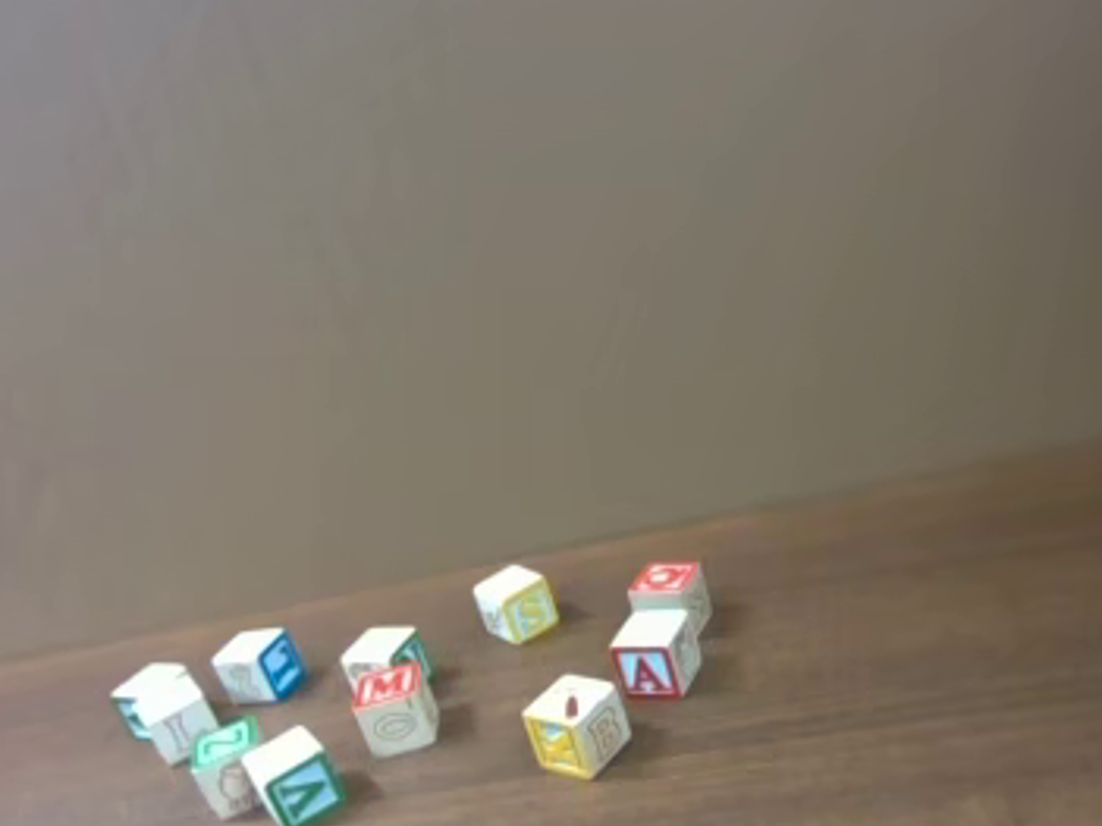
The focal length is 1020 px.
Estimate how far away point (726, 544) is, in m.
0.599
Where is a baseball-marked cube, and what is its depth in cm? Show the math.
Position in the image: (255, 664)
Endpoints: (221, 684), (296, 651)
Size in the image = sqrt((296 - 221)^2 + (684 - 651)^2) = 82 px
True size ≈ 4.2 cm
Distance = focal length * true size / size in the image = 1020 * 4.2 / 82 = 52.2 cm
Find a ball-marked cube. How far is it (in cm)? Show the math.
Position in the image: (654, 648)
Endpoints: (613, 653), (698, 653)
Size in the image = 698 - 613 = 85 px
True size ≈ 3.9 cm
Distance = focal length * true size / size in the image = 1020 * 3.9 / 85 = 46.8 cm
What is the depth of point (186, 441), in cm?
63.3
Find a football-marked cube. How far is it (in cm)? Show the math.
Position in the image: (299, 786)
Endpoints: (273, 740), (318, 820)
Size in the image = sqrt((318 - 273)^2 + (820 - 740)^2) = 92 px
True size ≈ 4.0 cm
Distance = focal length * true size / size in the image = 1020 * 4.0 / 92 = 44.3 cm
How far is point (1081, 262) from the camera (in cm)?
56.6
